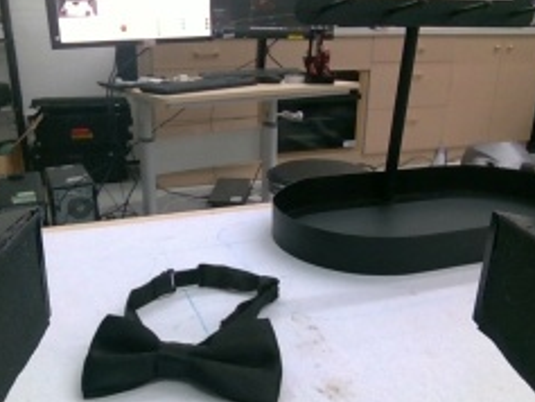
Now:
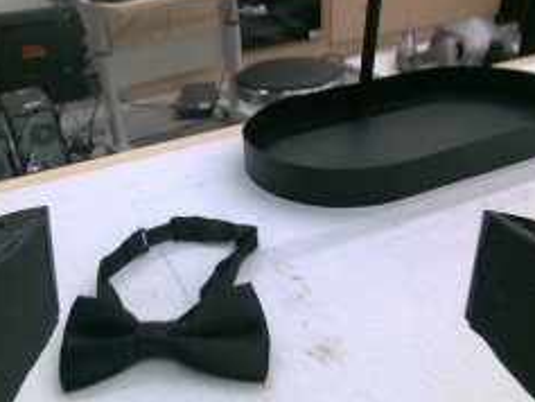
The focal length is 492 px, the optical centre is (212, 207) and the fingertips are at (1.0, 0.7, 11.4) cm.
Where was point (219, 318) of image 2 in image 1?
[237, 346]
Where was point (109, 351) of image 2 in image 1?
[130, 364]
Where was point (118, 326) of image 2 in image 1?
[140, 343]
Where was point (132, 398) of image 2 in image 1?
out of view
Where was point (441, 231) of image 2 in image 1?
[455, 302]
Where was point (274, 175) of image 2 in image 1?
[299, 240]
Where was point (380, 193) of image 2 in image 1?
[399, 264]
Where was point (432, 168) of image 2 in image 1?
[451, 247]
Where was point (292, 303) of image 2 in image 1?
[306, 347]
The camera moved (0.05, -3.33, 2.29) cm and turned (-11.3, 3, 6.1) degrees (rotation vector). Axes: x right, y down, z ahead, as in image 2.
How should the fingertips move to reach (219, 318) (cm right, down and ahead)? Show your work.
Match in image 1: (237, 346)
Lens distortion: small
Corrected for the turn = (237, 346) rotated by (11.3, -3, -6.1) degrees = (220, 244)
Shift in y = 244 - 318 = -74 px
Pixels from centre = 244 - 207 = 37 px
Depth = (focal length · move down - pixels from centre · move ahead) / shift = (492 · (-3.33) - 37 · 2.29) / (-74) = (-1638.36 - 84.73) / (-74) = -1723.09 / (-74) = 23.3 cm
Right of the camera = (x - centre x) · depth / focal length = (219 - 212) · 23.3 / 492 = 0.3 cm
Down from the camera = (y - centre y) · depth / focal length = (318 - 207) · 23.3 / 492 = 5.3 cm
From the fingertips = (right, down, depth) - fingertips = (0.3, 5.3, 23.3) - (1.0, 0.7, 11.4) = (-0.7, 4.6, 11.9) cm
Between the fingers? no
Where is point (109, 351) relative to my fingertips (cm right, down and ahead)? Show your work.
Match in image 1: (130, 364)
Lens distortion: small
Corrected for the turn = (130, 364) rotated by (11.3, -3, -6.1) degrees = (119, 272)
Shift in y = 272 - 351 = -79 px
Pixels from centre = 272 - 207 = 65 px
Depth = (focal length · move down - pixels from centre · move ahead) / shift = (492 · (-3.33) - 65 · 2.29) / (-79) = (-1638.36 - 148.85) / (-79) = -1787.21 / (-79) = 22.6 cm
Right of the camera = (x - centre x) · depth / focal length = (109 - 212) · 22.6 / 492 = -4.7 cm
Down from the camera = (y - centre y) · depth / focal length = (351 - 207) · 22.6 / 492 = 6.6 cm
From the fingertips = (right, down, depth) - fingertips = (-4.7, 6.6, 22.6) - (1.0, 0.7, 11.4) = (-5.7, 5.9, 11.2) cm
Between the fingers? no
